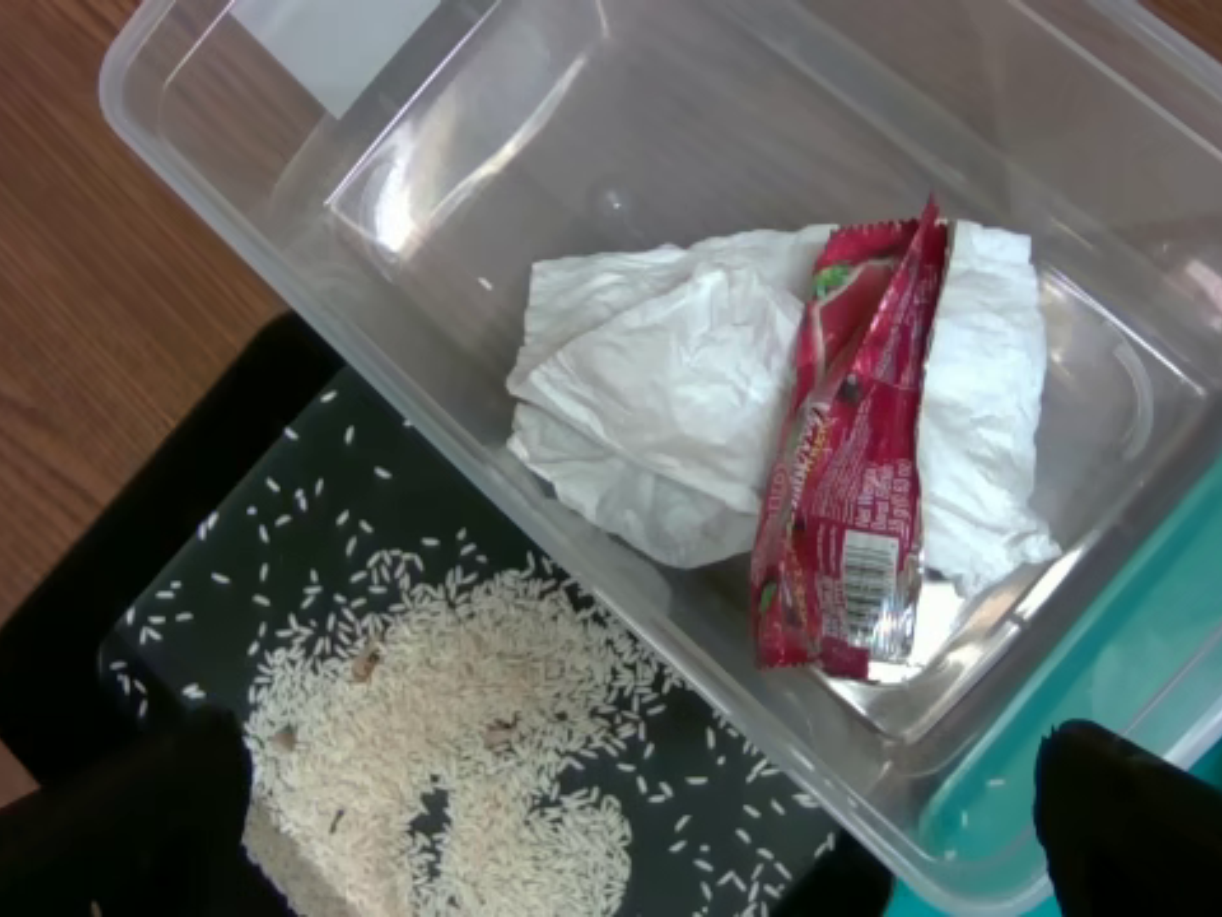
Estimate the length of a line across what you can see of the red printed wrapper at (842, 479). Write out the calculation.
Real size ≈ 12.9 cm
Edges: (827, 670), (864, 228)
Size in pixels = √((864 − 827)² + (670 − 228)²) = 444 px
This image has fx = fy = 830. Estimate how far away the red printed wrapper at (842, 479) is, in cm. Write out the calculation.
Distance from the camera = focal length × real size ÷ size in pixels = 830 × 12.9 ÷ 444 = 24.1 cm
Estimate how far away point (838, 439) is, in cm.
23.1
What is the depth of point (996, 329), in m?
0.264
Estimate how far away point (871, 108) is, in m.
0.295
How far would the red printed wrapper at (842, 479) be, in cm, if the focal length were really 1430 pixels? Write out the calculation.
Distance from the camera = focal length × real size ÷ size in pixels = 1430 × 12.9 ÷ 444 = 41.5 cm
